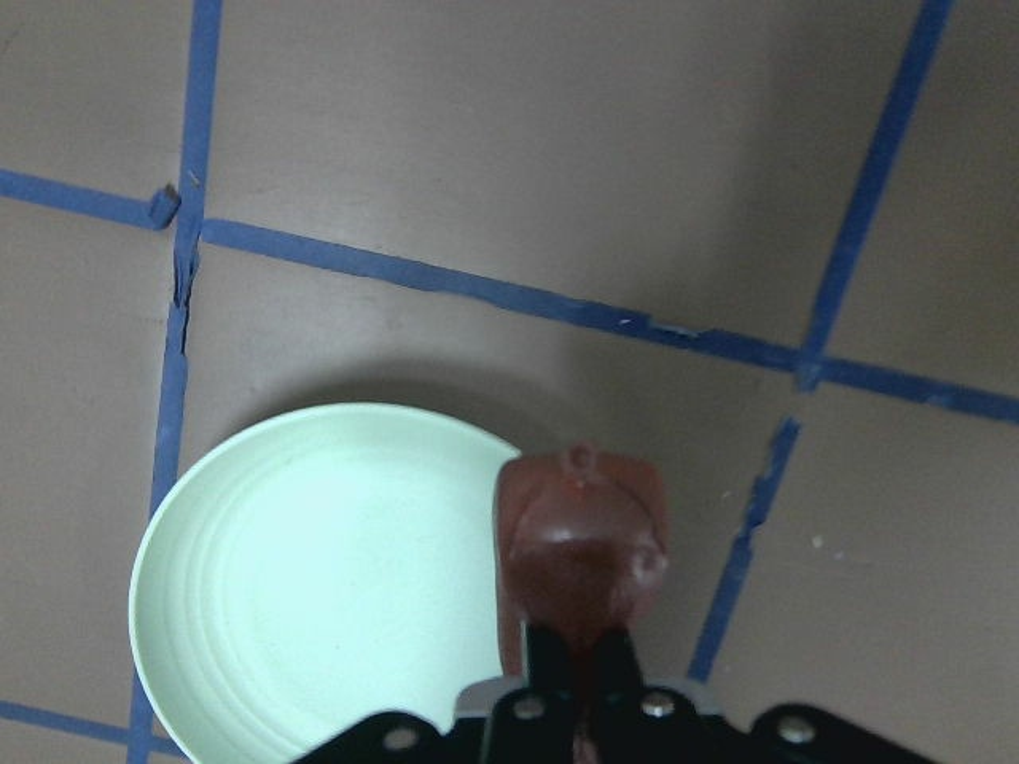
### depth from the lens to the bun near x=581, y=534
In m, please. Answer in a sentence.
From the viewpoint of this photo, the bun near x=581, y=534 is 0.139m away.

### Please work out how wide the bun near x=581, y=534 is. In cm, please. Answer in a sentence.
From the image, the width of the bun near x=581, y=534 is estimated at 3.3cm.

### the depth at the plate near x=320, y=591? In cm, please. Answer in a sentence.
Looking through the camera, the plate near x=320, y=591 is about 31.2cm away.

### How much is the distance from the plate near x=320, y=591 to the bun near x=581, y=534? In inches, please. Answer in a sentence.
A straight line from the plate near x=320, y=591 to the bun near x=581, y=534 would be 8.1in long.

